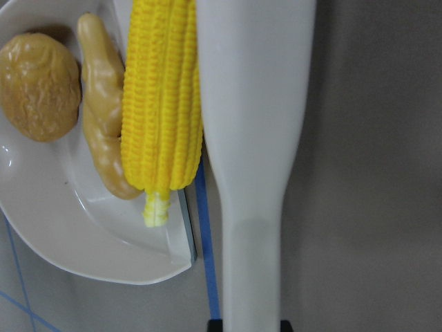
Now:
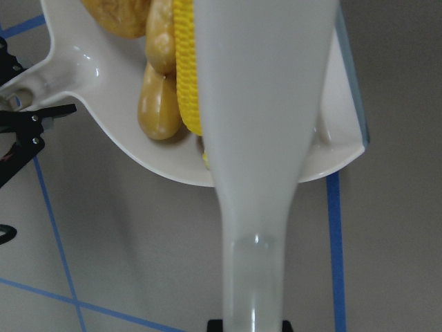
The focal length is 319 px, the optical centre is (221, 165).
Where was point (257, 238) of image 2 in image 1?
moved
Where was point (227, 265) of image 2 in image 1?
moved
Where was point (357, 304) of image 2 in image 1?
out of view
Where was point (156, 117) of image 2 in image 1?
moved
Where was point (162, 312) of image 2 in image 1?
out of view
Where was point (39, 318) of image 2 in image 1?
[7, 320]
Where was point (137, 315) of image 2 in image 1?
out of view
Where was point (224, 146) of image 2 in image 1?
moved
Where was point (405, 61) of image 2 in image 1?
hidden
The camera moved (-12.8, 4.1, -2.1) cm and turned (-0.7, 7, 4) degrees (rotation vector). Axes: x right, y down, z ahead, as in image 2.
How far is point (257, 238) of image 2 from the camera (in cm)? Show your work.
Same point in image 1: it moved, so can't triangulate
Estimated depth: about 11.8 cm
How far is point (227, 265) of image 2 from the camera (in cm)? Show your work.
Same point in image 1: it moved, so can't triangulate
Estimated depth: about 12.2 cm
